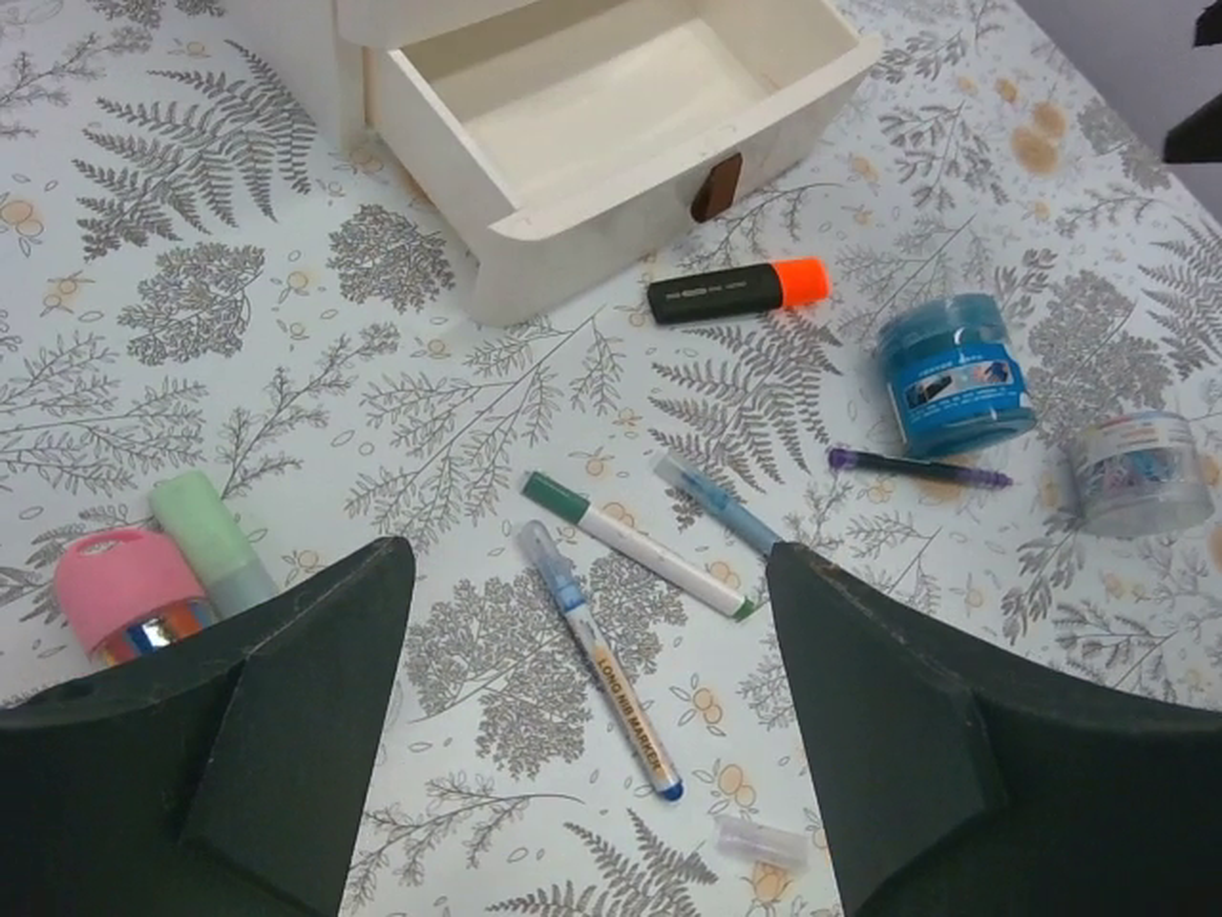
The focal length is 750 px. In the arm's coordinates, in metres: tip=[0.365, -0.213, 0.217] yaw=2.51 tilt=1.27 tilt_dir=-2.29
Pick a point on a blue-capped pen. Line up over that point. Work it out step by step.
Blue-capped pen: at (537, 543)
Going straight down, the gripper lands at: (470, 669)
Error right in the picture ≈ 0.025 m
Error up in the picture ≈ 0.054 m
Picture right, in the arm's axes = (cos(yaw), sin(yaw)) = (cos(2.51), sin(2.51)) = (-0.807, 0.590)
Picture up, in the arm's axes = (-sin(yaw), cos(yaw)) = (-0.590, -0.807)
Move = error right × picture right + error up × picture up = 0.025 × (-0.807, 0.590) + 0.054 × (-0.590, -0.807) = (-0.052, -0.029) m
Target = tip + move = (0.365, -0.213) + (-0.052, -0.029) = (0.313, -0.242) m
Distance to move = √((-0.052)² + (-0.029)²) = 0.060 m
Lined up before moving (within 0.02 m)? 0.060 ≥ 0.02, so no
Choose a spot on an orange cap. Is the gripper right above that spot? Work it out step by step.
Orange cap: at (804, 277)
Going straight down, the gripper lands at: (470, 669)
Error right in the picture ≈ 0.168 m
Error up in the picture ≈ 0.216 m
Picture right, in the arm's axes = (cos(yaw), sin(yaw)) = (cos(2.51), sin(2.51)) = (-0.807, 0.590)
Picture up, in the arm's axes = (-sin(yaw), cos(yaw)) = (-0.590, -0.807)
Move = error right × picture right + error up × picture up = 0.168 × (-0.807, 0.590) + 0.216 × (-0.590, -0.807) = (-0.263, -0.075) m
Target = tip + move = (0.365, -0.213) + (-0.263, -0.075) = (0.102, -0.288) m
Distance to move = √((-0.263)² + (-0.075)²) = 0.273 m
Lined up (within 0.02 m)? 0.273 ≥ 0.02, so no
